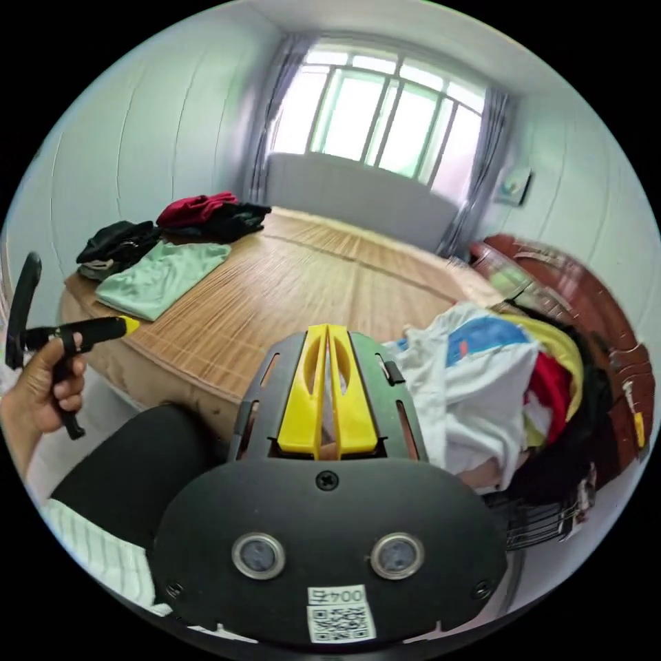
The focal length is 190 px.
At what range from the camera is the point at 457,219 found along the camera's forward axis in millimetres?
1869

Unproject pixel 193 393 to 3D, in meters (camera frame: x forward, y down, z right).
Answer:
(0.295, 0.105, -0.253)

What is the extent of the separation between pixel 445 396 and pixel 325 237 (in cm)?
107.7

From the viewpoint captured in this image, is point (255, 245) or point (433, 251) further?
point (433, 251)

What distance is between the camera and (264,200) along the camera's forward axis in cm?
214.2

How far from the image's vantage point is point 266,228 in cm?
98.3

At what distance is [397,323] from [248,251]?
63.8cm

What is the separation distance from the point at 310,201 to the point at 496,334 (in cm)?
245.9

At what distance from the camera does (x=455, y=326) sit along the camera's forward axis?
0.576 m

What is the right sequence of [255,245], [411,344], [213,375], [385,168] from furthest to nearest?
[385,168] > [255,245] > [411,344] > [213,375]

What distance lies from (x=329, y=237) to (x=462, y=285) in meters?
0.994

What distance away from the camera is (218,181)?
5.145 ft

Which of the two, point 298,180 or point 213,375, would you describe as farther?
point 298,180

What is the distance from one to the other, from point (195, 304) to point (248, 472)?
512 mm

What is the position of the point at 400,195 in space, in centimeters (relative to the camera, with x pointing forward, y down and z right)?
(188.2, -168.9, 84.0)

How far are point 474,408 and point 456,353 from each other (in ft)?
0.590

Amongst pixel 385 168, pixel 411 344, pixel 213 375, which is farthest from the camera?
pixel 385 168

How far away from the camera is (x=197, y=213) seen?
0.657 meters

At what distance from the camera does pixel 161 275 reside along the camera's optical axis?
46.4 centimetres

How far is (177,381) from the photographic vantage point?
295mm

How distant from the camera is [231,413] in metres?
0.290

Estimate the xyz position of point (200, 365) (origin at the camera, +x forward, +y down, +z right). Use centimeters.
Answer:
(31.2, 5.4, -24.3)

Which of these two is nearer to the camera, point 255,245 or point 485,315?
point 485,315
